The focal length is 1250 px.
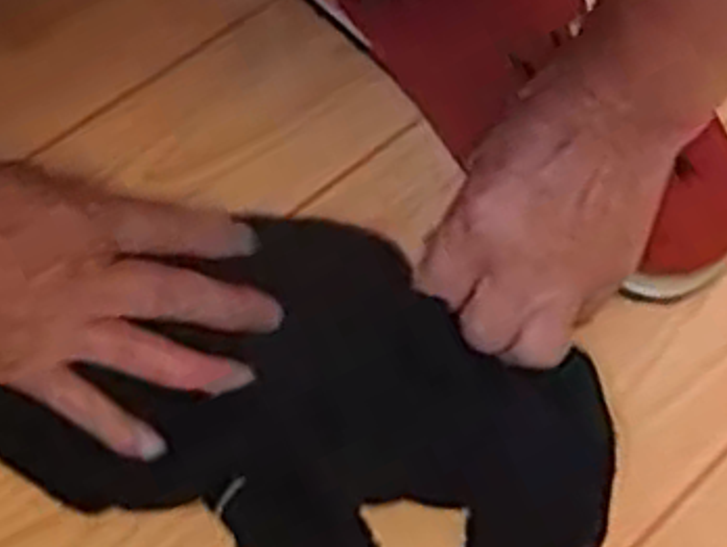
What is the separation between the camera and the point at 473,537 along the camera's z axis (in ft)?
1.627

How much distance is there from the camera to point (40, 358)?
0.476 metres

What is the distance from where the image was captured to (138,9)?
0.625 metres

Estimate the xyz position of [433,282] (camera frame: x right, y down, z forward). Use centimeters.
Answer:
(2.8, 0.4, 50.8)

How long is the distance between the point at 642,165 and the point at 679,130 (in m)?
0.019

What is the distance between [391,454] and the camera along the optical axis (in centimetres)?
50.5

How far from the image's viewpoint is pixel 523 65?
547mm

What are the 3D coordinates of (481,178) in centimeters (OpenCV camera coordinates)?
(4.5, -3.7, 48.4)

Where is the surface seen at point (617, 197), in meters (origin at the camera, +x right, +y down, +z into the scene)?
(0.097, -0.029, 0.489)

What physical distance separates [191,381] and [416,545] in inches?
4.29

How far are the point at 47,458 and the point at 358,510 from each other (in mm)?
125

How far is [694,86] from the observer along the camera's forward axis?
45.7cm

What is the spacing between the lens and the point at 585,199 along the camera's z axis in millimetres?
489

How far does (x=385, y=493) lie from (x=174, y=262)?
126 mm

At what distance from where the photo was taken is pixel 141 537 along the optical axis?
475 millimetres

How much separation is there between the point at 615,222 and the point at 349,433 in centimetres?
13.4

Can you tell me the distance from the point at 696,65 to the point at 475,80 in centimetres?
12.3

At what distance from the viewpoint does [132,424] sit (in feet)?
1.608

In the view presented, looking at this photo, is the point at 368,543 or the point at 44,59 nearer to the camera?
the point at 368,543
